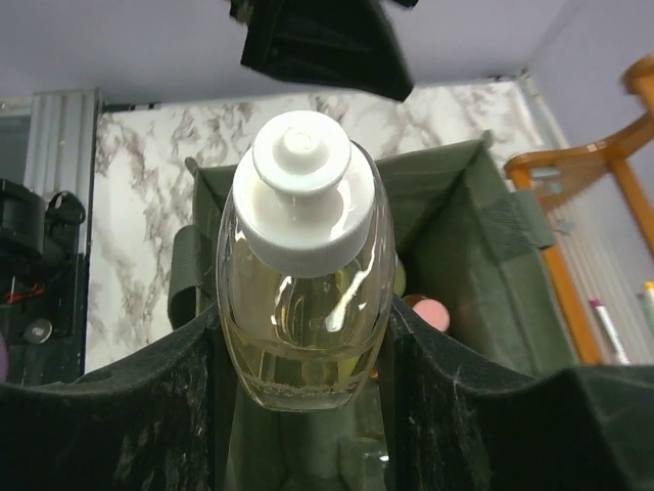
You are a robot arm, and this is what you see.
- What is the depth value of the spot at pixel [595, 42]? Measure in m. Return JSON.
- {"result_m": 0.592}
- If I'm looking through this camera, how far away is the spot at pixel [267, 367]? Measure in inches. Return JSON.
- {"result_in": 4.5}
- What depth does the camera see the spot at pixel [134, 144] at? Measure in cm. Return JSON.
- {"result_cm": 60.4}
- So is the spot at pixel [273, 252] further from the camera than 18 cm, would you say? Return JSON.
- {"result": false}
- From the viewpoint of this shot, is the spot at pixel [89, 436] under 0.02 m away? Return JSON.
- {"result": false}
